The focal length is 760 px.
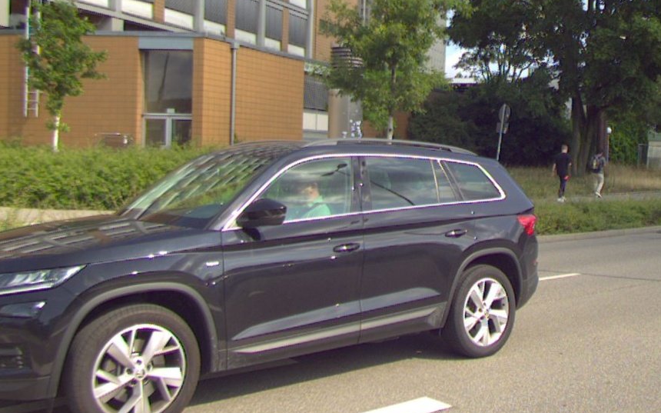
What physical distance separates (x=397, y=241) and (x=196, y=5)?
41817mm

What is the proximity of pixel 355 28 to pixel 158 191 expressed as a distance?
7.96 meters

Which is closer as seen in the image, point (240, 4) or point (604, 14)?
point (604, 14)

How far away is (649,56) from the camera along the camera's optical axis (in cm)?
2960

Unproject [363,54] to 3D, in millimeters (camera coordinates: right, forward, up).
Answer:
(601, 13277, 2559)

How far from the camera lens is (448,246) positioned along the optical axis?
5773 millimetres

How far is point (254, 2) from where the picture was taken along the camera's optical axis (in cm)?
5057

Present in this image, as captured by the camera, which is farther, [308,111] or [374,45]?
[308,111]

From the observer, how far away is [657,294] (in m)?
8.67

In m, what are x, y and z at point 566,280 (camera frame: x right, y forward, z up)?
(3.12, 9.85, -0.94)

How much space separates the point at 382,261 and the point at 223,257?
4.00 feet

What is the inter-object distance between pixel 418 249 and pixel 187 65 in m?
25.2

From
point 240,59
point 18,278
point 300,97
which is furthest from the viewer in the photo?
point 300,97

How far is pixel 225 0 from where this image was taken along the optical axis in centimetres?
4754

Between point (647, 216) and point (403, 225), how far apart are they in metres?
14.7

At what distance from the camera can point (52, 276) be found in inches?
171

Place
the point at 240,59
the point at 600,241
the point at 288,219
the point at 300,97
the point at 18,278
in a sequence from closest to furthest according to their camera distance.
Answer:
the point at 18,278
the point at 288,219
the point at 600,241
the point at 240,59
the point at 300,97

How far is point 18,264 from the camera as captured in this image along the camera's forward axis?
423 centimetres

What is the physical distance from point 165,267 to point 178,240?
0.17 m

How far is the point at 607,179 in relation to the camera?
3219 centimetres

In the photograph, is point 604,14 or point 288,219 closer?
point 288,219

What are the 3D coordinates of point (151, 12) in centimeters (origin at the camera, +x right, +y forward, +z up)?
(-949, 4165, 1002)

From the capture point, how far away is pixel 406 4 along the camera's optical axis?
13341 millimetres
